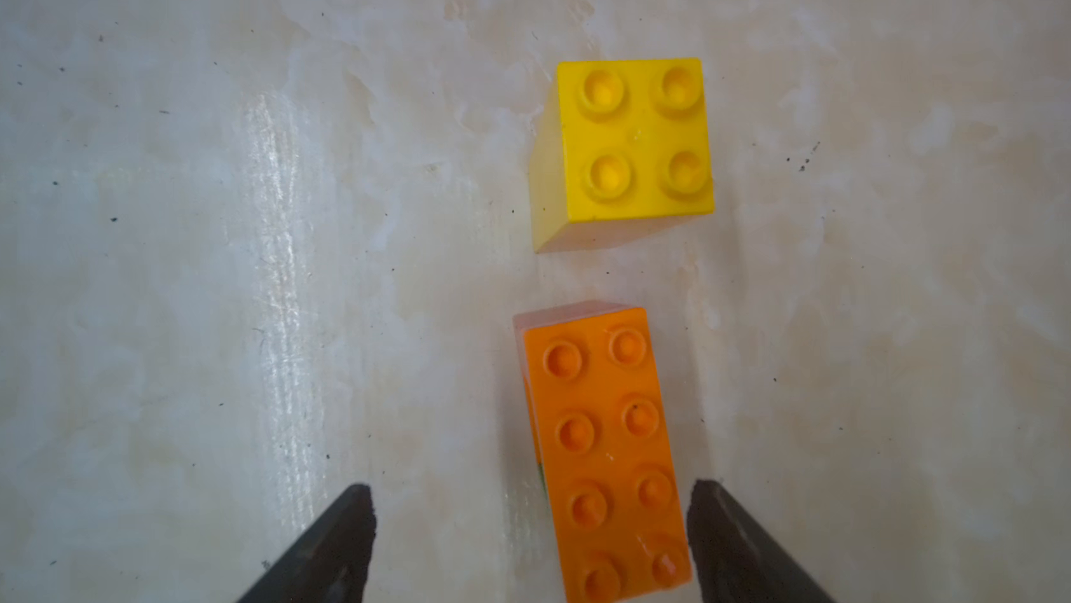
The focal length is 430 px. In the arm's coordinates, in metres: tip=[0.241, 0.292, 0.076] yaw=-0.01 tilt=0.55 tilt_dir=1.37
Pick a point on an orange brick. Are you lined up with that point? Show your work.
Orange brick: at (582, 345)
Going straight down, the gripper lands at: (510, 427)
Gap right in the picture ≈ 0.013 m
Gap up in the picture ≈ 0.033 m
Picture right, in the arm's axes = (cos(yaw), sin(yaw)) = (cos(-0.01), sin(-0.01)) = (1.000, -0.010)
Picture up, in the arm's axes = (-sin(yaw), cos(yaw)) = (0.010, 1.000)
Move = gap right × picture right + gap up × picture up = 0.013 × (1.000, -0.010) + 0.033 × (0.010, 1.000) = (0.013, 0.033) m
New position = tip + move = (0.241, 0.292) + (0.013, 0.033) = (0.254, 0.325) m
Distance to move = √(0.013² + 0.033²) = 0.035 m
Lined up (within 0.02 m)? 0.035 ≥ 0.02, so no
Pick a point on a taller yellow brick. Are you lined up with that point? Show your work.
Taller yellow brick: at (620, 161)
Going straight down, the gripper lands at: (510, 427)
Gap right in the picture ≈ 0.017 m
Gap up in the picture ≈ 0.071 m
Picture right, in the arm's axes = (cos(yaw), sin(yaw)) = (cos(-0.01), sin(-0.01)) = (1.000, -0.010)
Picture up, in the arm's axes = (-sin(yaw), cos(yaw)) = (0.010, 1.000)
Move = gap right × picture right + gap up × picture up = 0.017 × (1.000, -0.010) + 0.071 × (0.010, 1.000) = (0.018, 0.071) m
New position = tip + move = (0.241, 0.292) + (0.018, 0.071) = (0.259, 0.363) m
Distance to move = √(0.018² + 0.071²) = 0.073 m
Lined up (within 0.02 m)? 0.073 ≥ 0.02, so no
